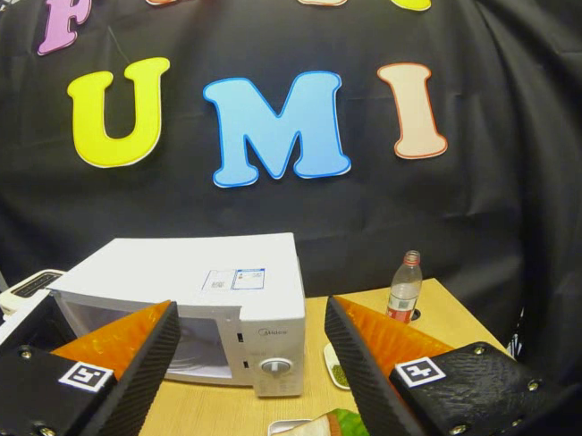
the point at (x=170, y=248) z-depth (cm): 52.1
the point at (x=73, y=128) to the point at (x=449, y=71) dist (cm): 106.5
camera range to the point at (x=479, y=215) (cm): 71.8
